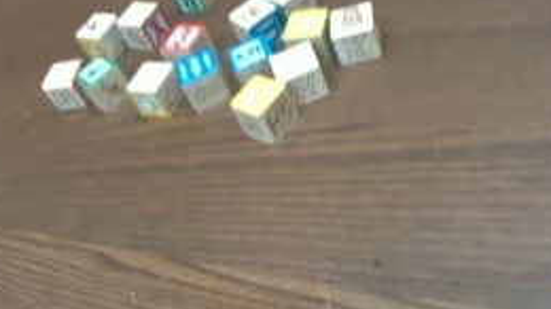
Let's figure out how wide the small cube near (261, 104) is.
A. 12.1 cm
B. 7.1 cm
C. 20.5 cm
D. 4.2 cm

D

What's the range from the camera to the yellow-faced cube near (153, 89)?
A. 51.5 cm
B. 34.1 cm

A

